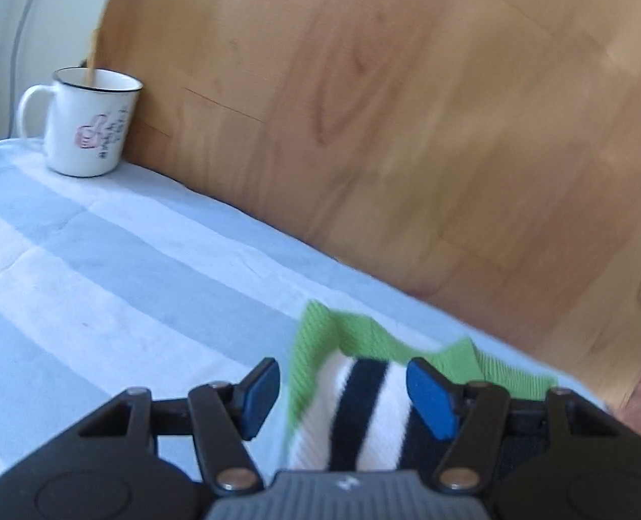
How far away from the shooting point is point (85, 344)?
164mm

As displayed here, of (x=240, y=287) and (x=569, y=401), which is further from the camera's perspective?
(x=240, y=287)

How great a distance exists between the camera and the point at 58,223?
0.221 metres

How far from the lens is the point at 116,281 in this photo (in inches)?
8.22

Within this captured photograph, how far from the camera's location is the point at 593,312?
0.325m

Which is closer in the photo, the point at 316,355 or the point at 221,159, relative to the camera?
the point at 316,355

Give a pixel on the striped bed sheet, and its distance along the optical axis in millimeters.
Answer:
[86,286], 194 millimeters

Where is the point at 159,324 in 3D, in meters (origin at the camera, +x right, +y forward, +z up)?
(-0.093, 0.200, -0.036)

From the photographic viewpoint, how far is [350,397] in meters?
0.188

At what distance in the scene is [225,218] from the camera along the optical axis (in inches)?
12.74

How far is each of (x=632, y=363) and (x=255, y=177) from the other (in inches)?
19.10

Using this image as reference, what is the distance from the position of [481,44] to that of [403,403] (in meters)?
0.262

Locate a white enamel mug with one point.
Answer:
(86,126)

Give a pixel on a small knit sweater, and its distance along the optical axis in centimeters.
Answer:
(369, 402), 19.0 centimeters

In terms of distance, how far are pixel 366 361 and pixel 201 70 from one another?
0.870 ft

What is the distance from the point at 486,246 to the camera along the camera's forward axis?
0.317 meters

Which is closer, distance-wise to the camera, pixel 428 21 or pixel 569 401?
pixel 569 401

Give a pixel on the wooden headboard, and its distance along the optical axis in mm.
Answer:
(415,109), 271 mm

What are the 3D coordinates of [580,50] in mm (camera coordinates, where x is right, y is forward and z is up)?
(209, 218, 178)

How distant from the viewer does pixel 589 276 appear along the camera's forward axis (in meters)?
0.309

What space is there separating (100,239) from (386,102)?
23.4cm
